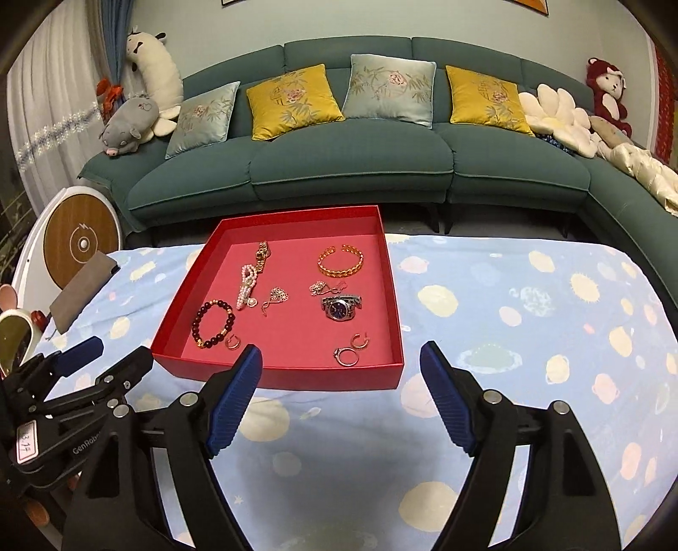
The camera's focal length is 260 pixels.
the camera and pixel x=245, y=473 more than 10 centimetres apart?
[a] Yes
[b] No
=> [a] Yes
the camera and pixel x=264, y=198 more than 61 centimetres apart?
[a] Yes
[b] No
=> [a] Yes
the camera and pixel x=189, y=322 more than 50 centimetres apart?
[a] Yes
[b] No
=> [b] No
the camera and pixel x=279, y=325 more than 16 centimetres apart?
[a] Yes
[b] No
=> [a] Yes
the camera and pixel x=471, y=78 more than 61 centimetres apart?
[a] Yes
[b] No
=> [a] Yes
